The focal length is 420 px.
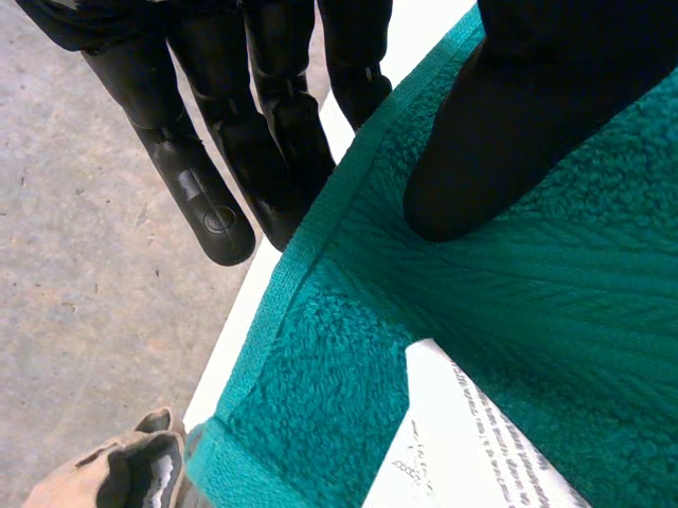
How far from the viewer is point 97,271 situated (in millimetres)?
466

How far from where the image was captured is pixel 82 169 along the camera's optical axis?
0.459 m

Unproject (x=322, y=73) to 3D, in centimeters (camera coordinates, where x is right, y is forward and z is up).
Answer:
(-2.5, 58.7, 26.1)

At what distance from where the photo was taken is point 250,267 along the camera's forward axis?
0.544 meters

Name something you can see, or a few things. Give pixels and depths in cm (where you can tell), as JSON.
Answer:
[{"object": "towel", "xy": [350, 372]}, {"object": "beige cloth", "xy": [117, 476], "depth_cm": 19.8}, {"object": "white label", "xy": [467, 446]}]

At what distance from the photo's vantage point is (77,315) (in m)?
0.458

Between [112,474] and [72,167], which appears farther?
[72,167]

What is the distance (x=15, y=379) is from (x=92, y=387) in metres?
0.073

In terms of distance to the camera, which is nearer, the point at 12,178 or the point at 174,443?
the point at 174,443

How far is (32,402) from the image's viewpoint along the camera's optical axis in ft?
1.444

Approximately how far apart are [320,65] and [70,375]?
19.75 inches

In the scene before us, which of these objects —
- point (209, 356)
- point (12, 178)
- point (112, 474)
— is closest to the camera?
point (112, 474)

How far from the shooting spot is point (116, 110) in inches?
18.65

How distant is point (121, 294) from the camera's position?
0.477m

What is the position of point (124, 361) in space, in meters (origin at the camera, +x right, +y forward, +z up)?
(-0.250, 0.479, -0.121)

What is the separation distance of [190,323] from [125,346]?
0.246ft

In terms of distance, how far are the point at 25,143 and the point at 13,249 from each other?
0.370 feet

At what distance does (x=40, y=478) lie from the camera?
444mm
